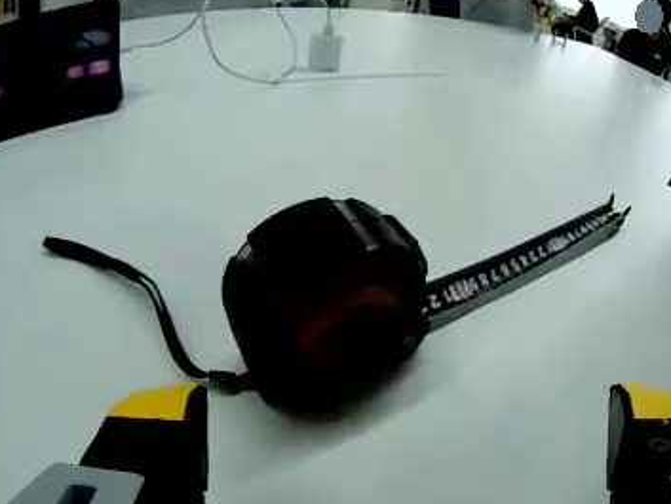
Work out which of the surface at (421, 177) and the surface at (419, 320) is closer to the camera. the surface at (419, 320)
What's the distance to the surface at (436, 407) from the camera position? 18.6 cm
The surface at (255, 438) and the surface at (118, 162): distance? 27.5 cm
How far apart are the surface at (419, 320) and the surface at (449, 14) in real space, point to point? 152.3 cm
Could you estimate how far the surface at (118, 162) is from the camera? 32.5 cm
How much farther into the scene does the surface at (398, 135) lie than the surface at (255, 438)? 23.2 cm
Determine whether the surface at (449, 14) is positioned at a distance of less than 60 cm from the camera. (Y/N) N
